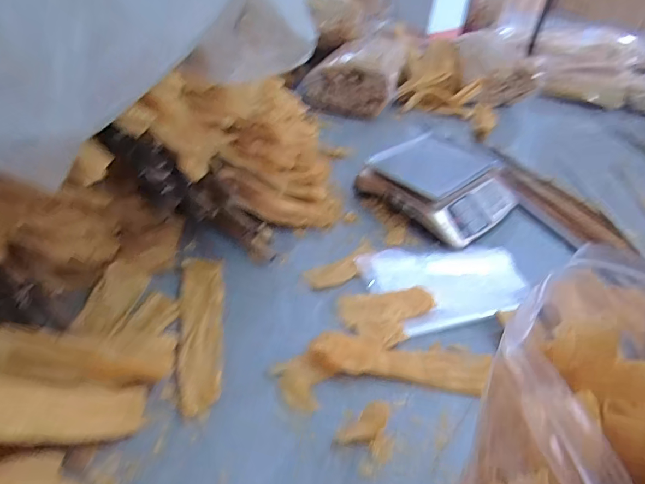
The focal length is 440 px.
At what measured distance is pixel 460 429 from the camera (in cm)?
66.4

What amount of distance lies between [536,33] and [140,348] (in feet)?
7.827

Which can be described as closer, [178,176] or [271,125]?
[178,176]

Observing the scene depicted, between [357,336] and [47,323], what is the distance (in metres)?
0.511

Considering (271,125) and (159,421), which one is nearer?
(159,421)

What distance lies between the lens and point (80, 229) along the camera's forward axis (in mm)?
752

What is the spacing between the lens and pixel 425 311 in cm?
85.4

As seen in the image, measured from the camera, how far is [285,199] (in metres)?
1.006

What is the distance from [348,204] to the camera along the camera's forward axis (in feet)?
3.612

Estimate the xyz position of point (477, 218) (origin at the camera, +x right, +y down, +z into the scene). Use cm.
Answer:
(37.7, -5.8, 105.9)

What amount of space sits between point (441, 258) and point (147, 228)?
2.035 feet

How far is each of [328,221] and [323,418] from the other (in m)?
0.507

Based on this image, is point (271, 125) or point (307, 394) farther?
point (271, 125)

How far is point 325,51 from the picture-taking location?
66.89 inches

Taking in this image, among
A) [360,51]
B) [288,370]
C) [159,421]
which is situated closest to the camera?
[159,421]

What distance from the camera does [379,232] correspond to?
1051 mm

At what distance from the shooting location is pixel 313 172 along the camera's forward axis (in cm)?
105.8

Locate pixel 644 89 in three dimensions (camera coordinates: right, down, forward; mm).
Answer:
(1433, -677, 1923)

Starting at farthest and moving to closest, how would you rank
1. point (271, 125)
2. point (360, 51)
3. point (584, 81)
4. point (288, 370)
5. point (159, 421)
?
point (584, 81), point (360, 51), point (271, 125), point (288, 370), point (159, 421)

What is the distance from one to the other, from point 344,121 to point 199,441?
1.193 meters

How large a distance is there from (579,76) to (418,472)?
2.030 m

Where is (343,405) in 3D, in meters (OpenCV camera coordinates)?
(0.033, 0.253, 0.679)

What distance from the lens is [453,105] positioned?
1716 millimetres
